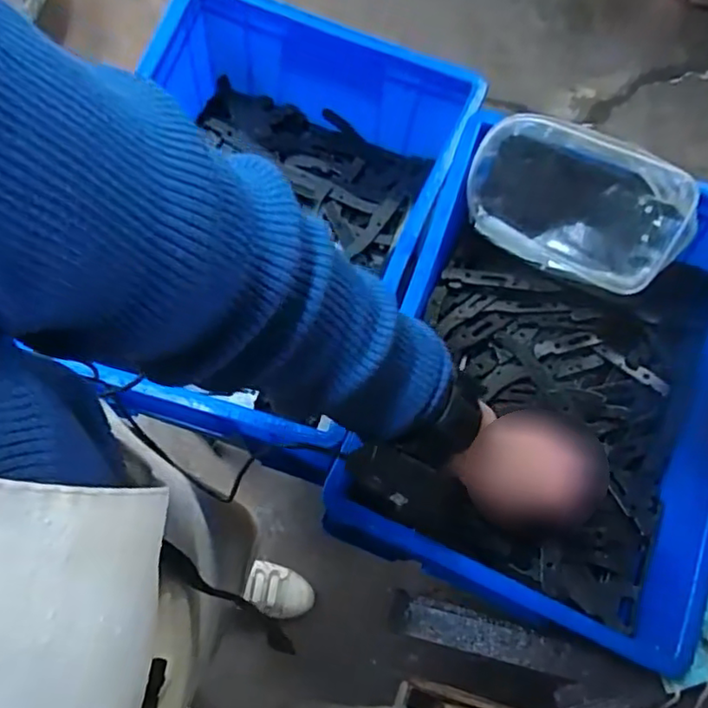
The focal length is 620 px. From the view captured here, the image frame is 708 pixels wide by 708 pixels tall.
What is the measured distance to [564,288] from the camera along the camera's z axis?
2.033 feet

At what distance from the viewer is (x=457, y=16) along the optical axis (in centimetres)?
188.0

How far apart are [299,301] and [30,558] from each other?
0.17 metres

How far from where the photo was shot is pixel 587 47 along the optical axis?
1799 millimetres

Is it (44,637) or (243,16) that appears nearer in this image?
(44,637)

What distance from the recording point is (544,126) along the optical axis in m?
0.58

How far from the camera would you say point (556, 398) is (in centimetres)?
57.5

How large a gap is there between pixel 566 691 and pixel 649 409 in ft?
0.90

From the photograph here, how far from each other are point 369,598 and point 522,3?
5.236 feet

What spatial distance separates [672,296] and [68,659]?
613mm

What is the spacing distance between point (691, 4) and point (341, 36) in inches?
57.79

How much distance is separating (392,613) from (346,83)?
1.728 feet

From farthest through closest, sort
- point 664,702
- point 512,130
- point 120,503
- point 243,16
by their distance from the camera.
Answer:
point 243,16, point 512,130, point 664,702, point 120,503

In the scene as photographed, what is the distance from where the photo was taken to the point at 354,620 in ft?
3.68

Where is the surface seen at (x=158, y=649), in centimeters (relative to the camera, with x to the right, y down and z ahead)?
(-9.8, 15.0, 29.3)

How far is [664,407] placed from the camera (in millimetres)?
584

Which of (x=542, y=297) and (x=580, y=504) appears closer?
(x=580, y=504)

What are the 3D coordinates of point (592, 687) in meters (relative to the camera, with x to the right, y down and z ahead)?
(0.196, 0.273, 0.465)

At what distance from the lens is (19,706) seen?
0.15 meters

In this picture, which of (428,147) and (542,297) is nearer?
(542,297)

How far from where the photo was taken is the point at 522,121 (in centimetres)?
58.0

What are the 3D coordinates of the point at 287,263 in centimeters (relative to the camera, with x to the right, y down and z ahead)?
(-2.9, -3.7, 28.8)

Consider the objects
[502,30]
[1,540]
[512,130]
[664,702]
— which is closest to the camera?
[1,540]
